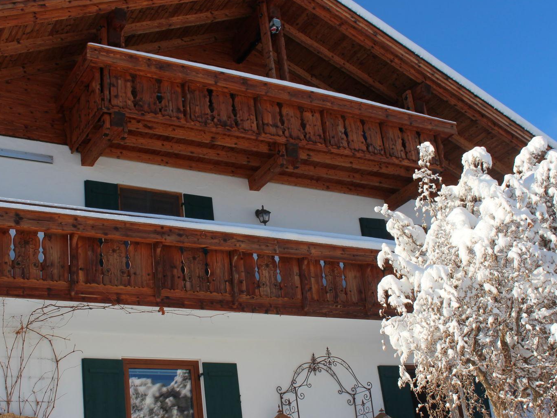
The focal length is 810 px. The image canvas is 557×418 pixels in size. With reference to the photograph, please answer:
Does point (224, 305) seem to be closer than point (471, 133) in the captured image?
Yes

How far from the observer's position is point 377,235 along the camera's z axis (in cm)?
1593

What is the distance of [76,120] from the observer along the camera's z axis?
13061mm

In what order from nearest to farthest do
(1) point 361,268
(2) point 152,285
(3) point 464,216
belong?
(3) point 464,216
(2) point 152,285
(1) point 361,268

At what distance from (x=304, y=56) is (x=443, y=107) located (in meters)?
3.05

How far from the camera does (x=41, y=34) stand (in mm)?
12866

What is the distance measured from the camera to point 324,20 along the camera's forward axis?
15.6m

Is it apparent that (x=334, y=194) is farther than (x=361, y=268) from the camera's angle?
Yes

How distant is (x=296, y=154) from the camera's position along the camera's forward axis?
45.2 feet

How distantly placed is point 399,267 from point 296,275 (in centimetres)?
262

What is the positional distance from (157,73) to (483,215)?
6.11m

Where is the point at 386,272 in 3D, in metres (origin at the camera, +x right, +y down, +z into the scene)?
(1.72, 1.00, 12.91)

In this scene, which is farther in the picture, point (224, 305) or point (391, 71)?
point (391, 71)

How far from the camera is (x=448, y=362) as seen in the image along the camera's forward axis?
9.04 meters

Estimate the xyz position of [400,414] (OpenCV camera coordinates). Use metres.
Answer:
(2.06, 3.47, 13.65)

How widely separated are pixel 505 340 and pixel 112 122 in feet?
21.1

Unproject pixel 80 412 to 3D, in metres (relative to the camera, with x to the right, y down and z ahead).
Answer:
(-2.73, 2.80, 11.12)

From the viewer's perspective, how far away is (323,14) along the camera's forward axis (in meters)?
15.5

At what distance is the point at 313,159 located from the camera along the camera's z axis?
47.6 ft

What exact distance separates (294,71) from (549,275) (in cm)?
923

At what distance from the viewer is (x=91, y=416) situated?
1116 centimetres

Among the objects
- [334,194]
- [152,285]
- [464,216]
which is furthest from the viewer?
[334,194]

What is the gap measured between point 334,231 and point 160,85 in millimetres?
4546
